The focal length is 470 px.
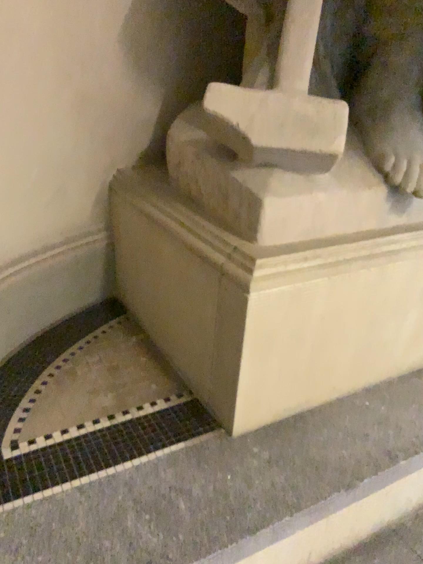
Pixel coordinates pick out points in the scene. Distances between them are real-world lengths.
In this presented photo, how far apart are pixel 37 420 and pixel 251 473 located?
0.60m

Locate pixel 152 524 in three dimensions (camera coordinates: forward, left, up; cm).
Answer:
(103, 13, -53)

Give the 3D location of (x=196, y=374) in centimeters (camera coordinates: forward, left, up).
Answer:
(141, 5, -28)

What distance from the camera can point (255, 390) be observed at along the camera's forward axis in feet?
4.14

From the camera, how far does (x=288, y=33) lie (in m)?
1.18

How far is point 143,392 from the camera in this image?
144cm

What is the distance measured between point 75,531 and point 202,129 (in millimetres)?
1135

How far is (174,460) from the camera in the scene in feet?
3.92

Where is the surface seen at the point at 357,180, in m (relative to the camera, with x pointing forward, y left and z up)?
(1.29, -0.39, 0.27)

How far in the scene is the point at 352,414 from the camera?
4.58 feet

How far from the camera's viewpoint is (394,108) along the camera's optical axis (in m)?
1.32

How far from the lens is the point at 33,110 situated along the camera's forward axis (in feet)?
4.84

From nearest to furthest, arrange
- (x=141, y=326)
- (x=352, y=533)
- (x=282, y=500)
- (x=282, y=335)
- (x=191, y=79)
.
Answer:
(x=282, y=500) < (x=282, y=335) < (x=352, y=533) < (x=141, y=326) < (x=191, y=79)

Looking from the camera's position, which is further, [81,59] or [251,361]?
[81,59]

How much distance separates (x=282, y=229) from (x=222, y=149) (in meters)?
0.32

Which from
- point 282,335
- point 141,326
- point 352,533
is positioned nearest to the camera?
point 282,335

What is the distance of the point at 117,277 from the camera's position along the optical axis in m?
1.91

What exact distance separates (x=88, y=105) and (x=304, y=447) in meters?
1.31

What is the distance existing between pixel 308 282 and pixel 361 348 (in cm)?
38

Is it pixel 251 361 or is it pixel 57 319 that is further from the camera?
pixel 57 319

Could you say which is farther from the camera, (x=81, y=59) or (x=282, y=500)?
(x=81, y=59)

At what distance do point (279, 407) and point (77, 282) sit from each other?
3.01 feet

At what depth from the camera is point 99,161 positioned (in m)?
1.76
